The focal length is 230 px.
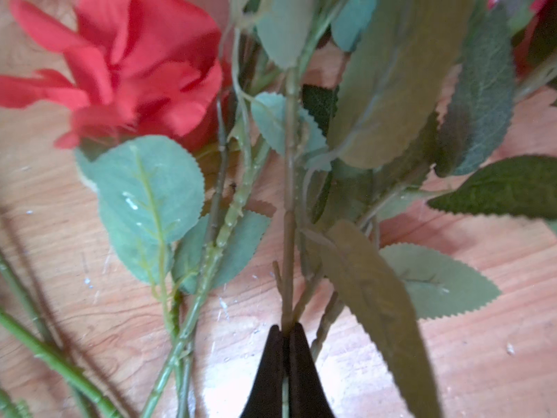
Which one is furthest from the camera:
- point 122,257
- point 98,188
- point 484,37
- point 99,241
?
point 99,241

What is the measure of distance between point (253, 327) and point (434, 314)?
86 millimetres

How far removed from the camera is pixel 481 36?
6.7 cm

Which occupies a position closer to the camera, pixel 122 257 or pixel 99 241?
pixel 122 257

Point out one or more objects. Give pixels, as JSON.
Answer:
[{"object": "olive-green flower stem", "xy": [288, 246]}]

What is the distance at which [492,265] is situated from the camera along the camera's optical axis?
110 millimetres

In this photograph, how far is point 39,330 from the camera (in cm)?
13.8

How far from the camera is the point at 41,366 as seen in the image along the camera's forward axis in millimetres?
143

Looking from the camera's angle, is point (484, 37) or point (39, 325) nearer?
point (484, 37)

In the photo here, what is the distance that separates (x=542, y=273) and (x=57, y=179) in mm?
258

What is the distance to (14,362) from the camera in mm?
146

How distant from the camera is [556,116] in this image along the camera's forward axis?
0.10 metres

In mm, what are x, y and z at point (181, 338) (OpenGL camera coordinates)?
(-49, -61, -121)

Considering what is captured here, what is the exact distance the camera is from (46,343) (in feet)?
0.45

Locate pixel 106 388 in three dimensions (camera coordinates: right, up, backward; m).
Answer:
(-0.097, -0.095, -0.139)

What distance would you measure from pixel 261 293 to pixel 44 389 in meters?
0.14

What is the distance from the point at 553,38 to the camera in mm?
73
